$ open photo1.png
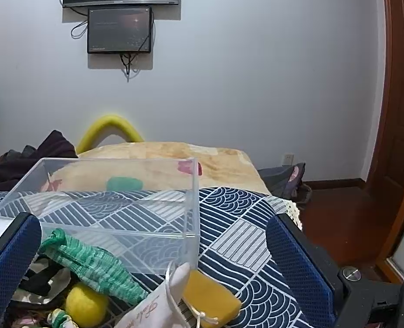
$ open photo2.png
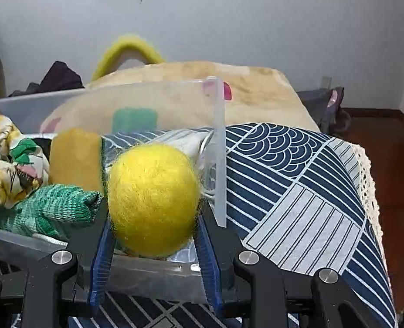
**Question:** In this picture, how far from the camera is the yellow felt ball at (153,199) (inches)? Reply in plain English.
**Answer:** Roughly 3.8 in from the viewpoint.

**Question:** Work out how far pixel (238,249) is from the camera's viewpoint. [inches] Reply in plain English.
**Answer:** The camera is 3.3 in from pixel (238,249).

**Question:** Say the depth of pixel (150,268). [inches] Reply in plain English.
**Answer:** The depth is 4.3 in.

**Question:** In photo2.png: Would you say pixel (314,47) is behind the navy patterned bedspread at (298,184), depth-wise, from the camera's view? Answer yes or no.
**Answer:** yes

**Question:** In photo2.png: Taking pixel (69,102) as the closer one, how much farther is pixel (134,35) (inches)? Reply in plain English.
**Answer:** My estimate is 44.9 in.

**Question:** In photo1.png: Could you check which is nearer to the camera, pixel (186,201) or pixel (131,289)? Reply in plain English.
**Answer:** Closer: pixel (131,289)

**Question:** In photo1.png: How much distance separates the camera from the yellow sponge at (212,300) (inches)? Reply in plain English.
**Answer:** Depth: 9.1 in.

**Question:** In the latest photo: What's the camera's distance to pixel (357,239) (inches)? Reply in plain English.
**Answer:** Roughly 7.1 in from the viewpoint.

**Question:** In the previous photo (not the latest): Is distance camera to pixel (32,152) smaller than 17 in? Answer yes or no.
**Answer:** no

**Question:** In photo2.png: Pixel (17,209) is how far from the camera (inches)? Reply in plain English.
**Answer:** About 4.9 in from the camera.

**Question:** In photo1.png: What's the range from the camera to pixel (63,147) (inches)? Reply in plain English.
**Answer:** Somewhere near 37.2 in.

